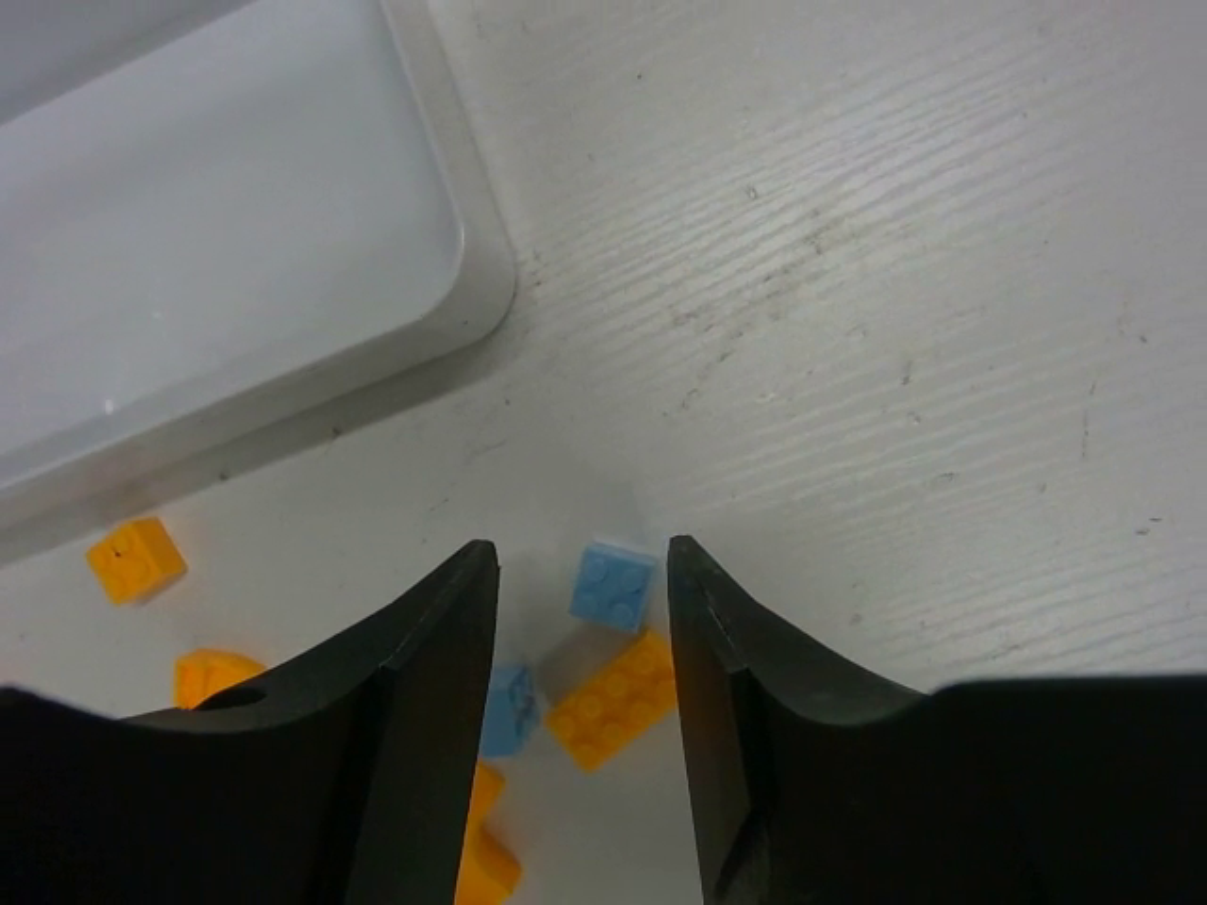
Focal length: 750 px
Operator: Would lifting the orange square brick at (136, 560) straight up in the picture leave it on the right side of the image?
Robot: no
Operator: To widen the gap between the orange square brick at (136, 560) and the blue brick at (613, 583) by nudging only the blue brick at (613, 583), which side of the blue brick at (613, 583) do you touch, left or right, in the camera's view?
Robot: left
